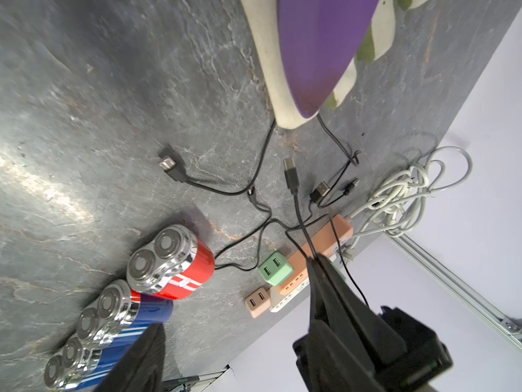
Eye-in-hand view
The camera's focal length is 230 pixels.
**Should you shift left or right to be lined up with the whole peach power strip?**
right

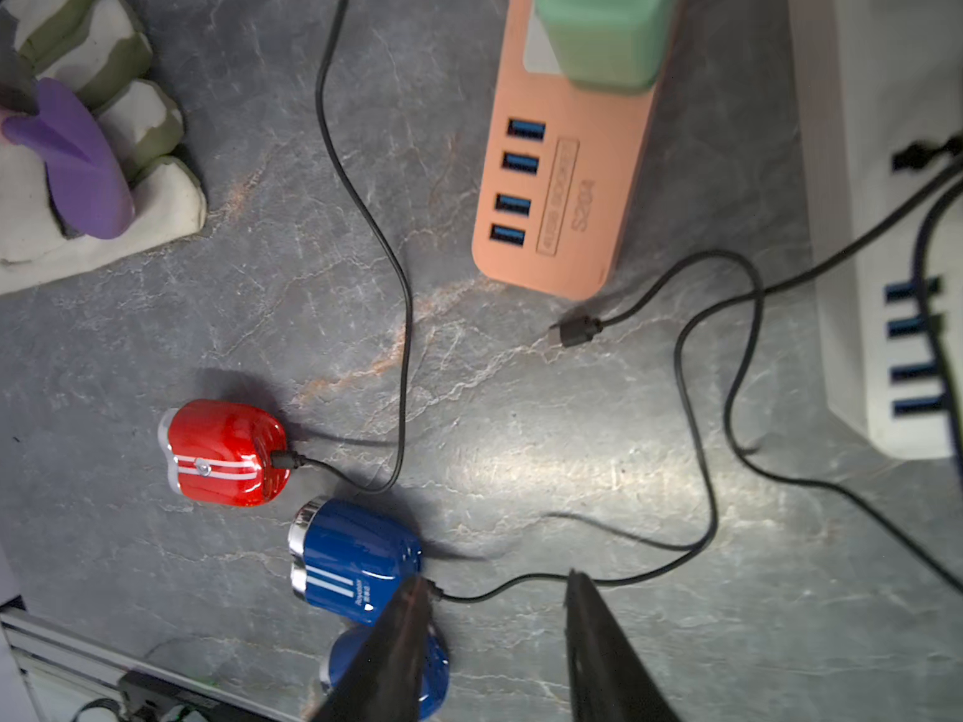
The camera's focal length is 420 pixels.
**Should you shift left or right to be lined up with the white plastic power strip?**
right

